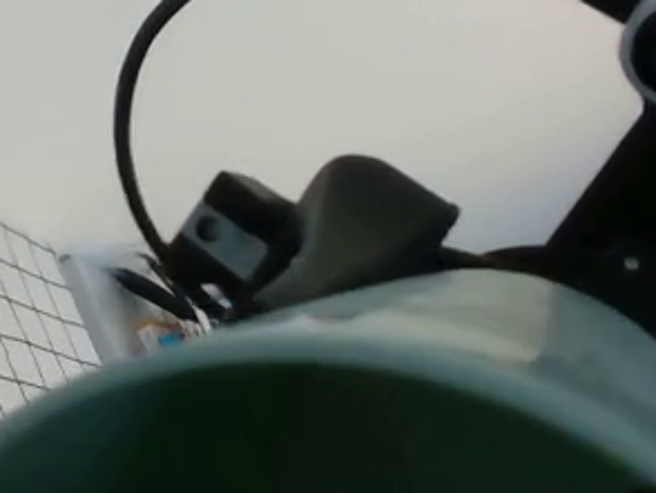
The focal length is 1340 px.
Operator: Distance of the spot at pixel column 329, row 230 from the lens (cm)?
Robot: 22.9 cm.
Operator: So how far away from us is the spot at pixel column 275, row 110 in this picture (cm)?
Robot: 107.5 cm.
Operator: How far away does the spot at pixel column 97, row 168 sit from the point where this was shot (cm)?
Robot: 105.2 cm.
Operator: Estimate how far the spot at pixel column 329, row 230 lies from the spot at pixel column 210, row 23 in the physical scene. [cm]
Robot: 73.5 cm.
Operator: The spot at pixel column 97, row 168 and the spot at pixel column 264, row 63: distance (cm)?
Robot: 15.9 cm.
